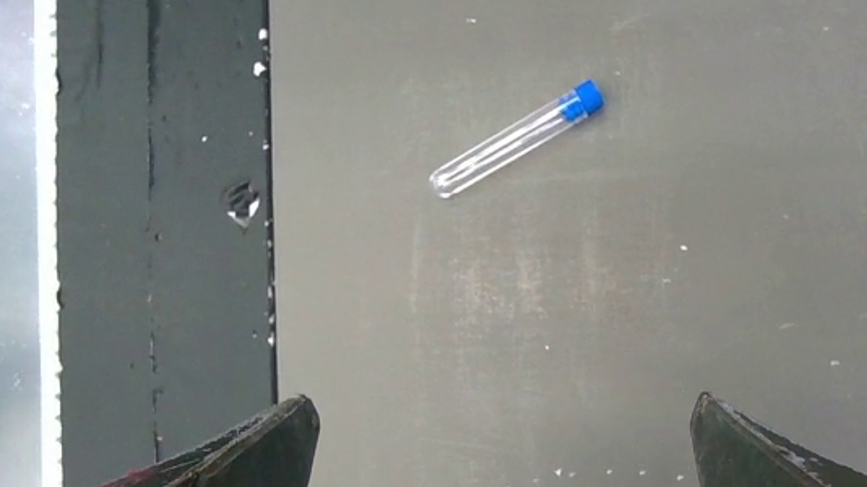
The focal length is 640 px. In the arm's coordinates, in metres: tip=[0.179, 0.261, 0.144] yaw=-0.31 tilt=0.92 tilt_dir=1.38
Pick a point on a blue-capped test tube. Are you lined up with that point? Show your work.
Blue-capped test tube: pixel (582, 103)
Spot straight below the gripper: (551, 385)
Error right in the picture ≈ 0.013 m
Error up in the picture ≈ 0.121 m
Picture right, in the arm's axes = (cos(yaw), sin(yaw)) = (cos(-0.31), sin(-0.31)) = (0.952, -0.305)
Picture up, in the arm's axes = (-sin(yaw), cos(yaw)) = (0.305, 0.952)
Move = error right × picture right + error up × picture up = 0.013 × (0.952, -0.305) + 0.121 × (0.305, 0.952) = (0.049, 0.111) m
New position = tip + move = (0.179, 0.261) + (0.049, 0.111) = (0.228, 0.372) m
Distance to move = √(0.049² + 0.111²) = 0.121 m
Lined up (within 0.02 m)? 0.121 ≥ 0.02, so no
